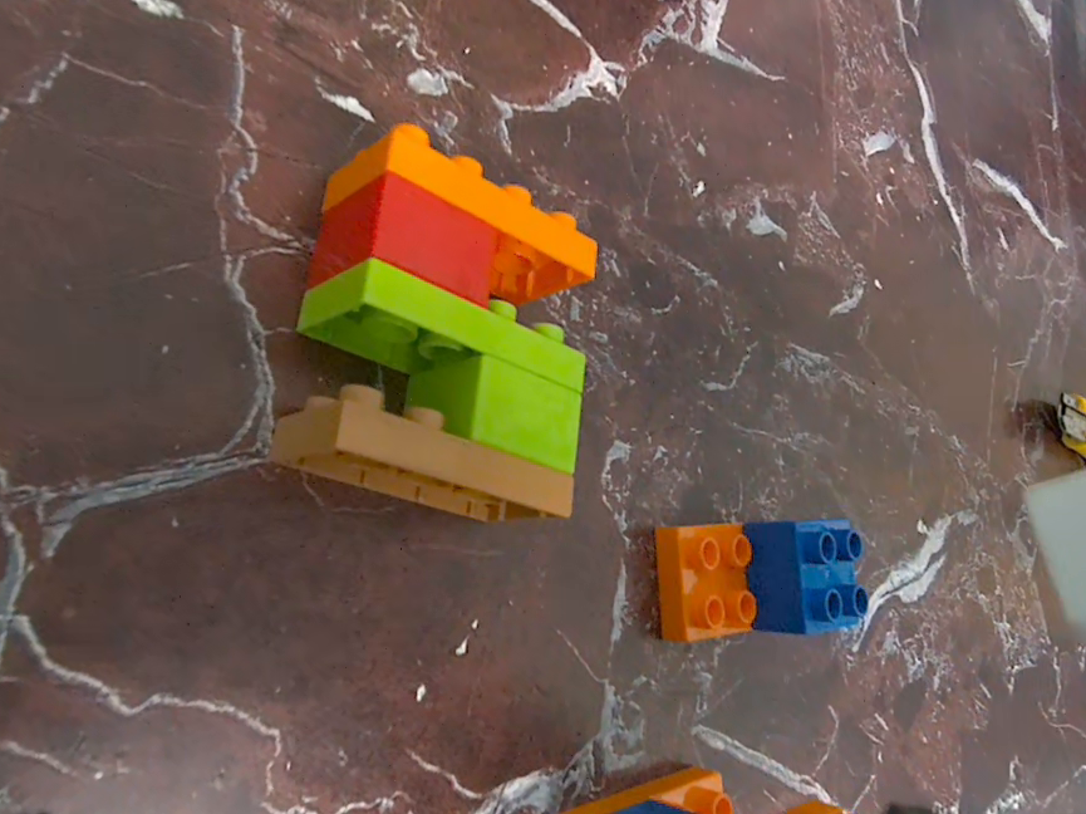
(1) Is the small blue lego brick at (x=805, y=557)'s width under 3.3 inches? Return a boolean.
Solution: True
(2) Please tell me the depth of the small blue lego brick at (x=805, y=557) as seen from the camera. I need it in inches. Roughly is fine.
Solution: 10
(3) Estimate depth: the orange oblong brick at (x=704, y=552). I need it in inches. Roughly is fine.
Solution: 10
